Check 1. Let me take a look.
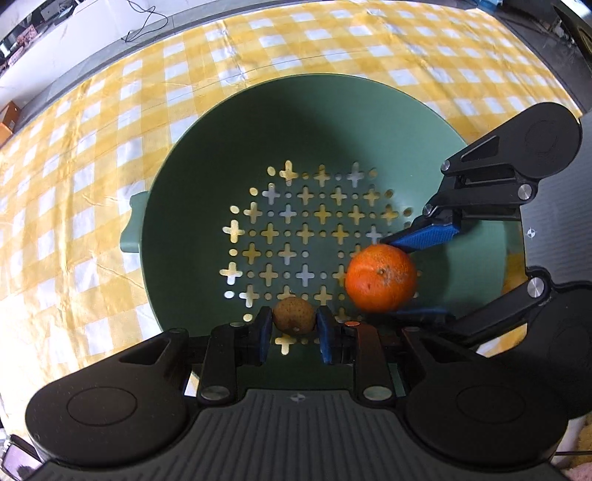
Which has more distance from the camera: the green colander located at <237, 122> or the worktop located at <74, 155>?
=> worktop
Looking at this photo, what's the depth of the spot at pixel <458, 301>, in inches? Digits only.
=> 5.7
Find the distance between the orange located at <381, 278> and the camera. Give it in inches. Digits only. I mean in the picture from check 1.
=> 5.8
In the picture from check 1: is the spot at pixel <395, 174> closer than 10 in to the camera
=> yes
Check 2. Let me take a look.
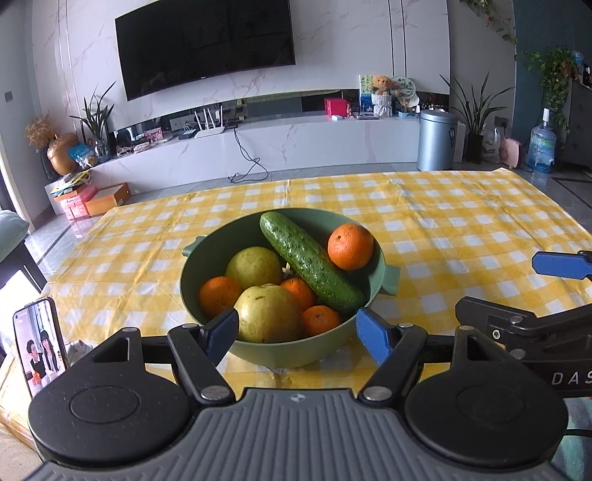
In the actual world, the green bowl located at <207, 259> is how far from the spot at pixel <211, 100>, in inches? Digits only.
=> 70.6
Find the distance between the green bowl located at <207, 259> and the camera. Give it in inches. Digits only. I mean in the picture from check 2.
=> 11.7
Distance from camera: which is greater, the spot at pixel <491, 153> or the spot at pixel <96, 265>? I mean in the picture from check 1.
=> spot at pixel <96, 265>
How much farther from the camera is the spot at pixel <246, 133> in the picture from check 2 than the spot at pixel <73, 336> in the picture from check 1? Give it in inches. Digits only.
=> 56.1
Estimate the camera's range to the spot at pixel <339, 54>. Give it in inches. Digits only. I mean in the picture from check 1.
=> 10.6
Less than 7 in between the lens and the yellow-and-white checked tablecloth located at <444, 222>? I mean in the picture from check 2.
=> no
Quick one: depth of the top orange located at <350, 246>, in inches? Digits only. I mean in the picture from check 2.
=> 10.1
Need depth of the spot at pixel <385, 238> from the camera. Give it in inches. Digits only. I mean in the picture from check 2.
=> 16.1
